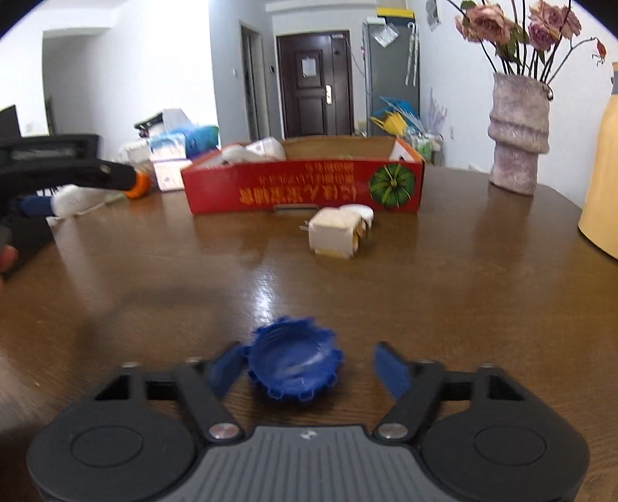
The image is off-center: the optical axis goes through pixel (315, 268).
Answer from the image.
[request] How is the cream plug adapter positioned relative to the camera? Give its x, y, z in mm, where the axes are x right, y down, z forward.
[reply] [23, -41, 258]
